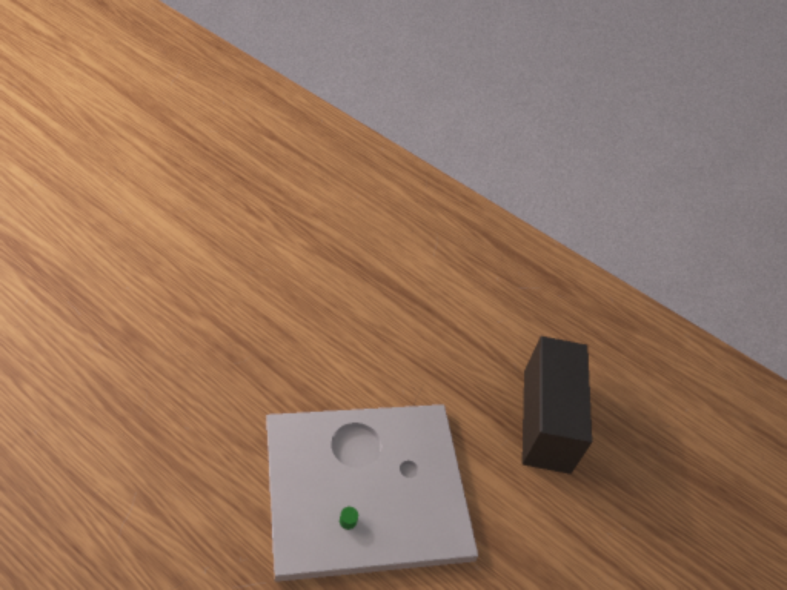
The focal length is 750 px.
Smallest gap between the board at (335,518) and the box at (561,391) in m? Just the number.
0.05
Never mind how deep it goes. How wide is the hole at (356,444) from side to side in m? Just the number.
0.04
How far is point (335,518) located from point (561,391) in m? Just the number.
0.18
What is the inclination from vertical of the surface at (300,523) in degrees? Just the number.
90
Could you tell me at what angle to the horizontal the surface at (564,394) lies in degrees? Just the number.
0
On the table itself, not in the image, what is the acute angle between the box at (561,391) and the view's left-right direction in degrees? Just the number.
82
